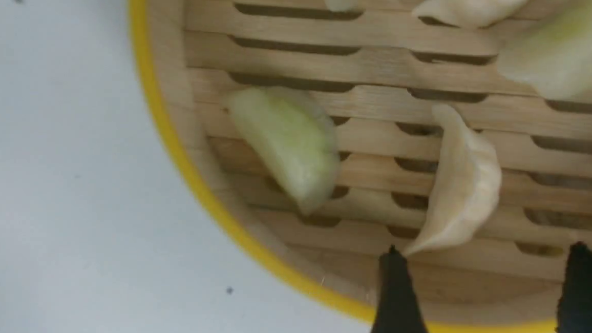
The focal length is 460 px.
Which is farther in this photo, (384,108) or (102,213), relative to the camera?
(102,213)

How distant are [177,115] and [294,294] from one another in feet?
0.334

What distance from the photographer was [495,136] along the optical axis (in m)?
0.163

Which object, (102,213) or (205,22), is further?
(102,213)

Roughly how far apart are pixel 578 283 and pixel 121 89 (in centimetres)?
19.4

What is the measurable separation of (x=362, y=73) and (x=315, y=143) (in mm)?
30

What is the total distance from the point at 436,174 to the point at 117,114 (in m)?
0.147

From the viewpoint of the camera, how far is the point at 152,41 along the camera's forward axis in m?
0.158

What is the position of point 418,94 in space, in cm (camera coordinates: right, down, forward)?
(4.3, -2.5, 16.5)

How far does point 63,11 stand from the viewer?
21.7 centimetres

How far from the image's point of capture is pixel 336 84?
0.550 ft

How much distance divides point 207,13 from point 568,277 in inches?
5.45

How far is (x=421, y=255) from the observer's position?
0.167 metres

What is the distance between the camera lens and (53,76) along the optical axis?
222mm

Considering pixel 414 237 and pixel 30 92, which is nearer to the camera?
pixel 414 237

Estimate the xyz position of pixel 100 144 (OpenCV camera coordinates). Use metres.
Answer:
(-0.093, -0.010, 0.222)

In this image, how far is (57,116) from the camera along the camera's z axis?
22.4cm

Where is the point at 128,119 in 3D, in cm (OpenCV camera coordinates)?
(-7.9, -2.2, 21.9)

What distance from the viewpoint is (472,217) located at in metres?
0.157

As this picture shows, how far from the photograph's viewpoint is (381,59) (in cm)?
16.4

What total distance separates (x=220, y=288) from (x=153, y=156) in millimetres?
70
